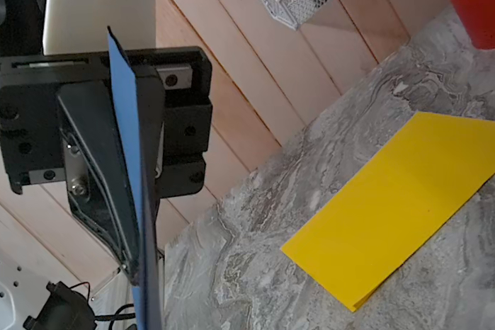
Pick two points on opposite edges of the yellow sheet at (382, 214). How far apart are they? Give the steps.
True size ~ 20.8 cm
Edges: (317, 280), (479, 119)
Apparent size = sqrt((479 - 317)**2 + (280 - 119)**2) = 228 px
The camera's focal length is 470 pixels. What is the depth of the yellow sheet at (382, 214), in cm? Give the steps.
Distance = focal length * true size / apparent size = 470 * 20.8 / 228 = 42.9 cm
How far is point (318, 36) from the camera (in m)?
0.688
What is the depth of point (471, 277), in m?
0.345
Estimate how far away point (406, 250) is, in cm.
40.4
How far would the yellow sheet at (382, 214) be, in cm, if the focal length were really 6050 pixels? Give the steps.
Distance = focal length * true size / apparent size = 6050 * 20.8 / 228 = 551.9 cm
